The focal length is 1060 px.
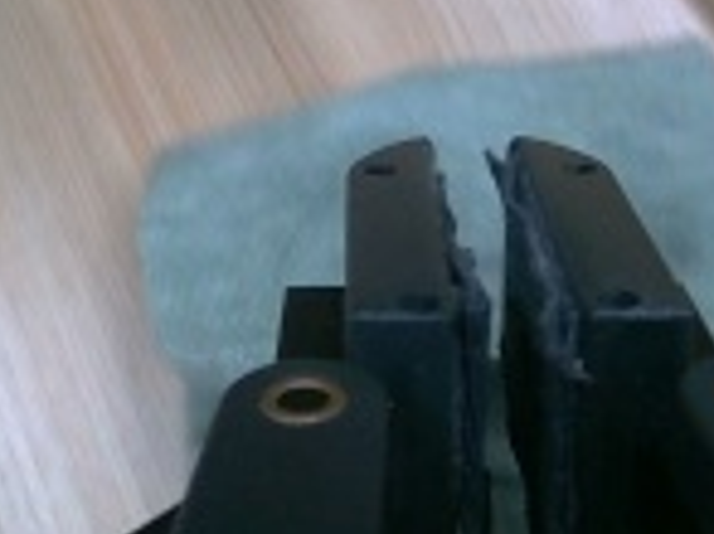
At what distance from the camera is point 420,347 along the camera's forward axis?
6.8 centimetres

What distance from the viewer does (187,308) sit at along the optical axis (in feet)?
0.485

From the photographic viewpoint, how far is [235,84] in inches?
6.65

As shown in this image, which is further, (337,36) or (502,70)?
(337,36)

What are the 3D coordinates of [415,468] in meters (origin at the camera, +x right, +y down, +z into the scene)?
(0.004, 0.013, 0.069)

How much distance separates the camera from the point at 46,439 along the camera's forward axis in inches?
6.06

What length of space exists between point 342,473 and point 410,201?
0.030m

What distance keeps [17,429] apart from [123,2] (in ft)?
0.234

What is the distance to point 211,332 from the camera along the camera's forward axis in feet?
0.474

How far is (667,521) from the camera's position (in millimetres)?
68

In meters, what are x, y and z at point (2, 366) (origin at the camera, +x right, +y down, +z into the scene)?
(-0.052, 0.014, 0.158)

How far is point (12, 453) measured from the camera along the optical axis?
0.505 feet

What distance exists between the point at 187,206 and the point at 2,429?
41 mm

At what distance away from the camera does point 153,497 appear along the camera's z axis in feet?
0.492
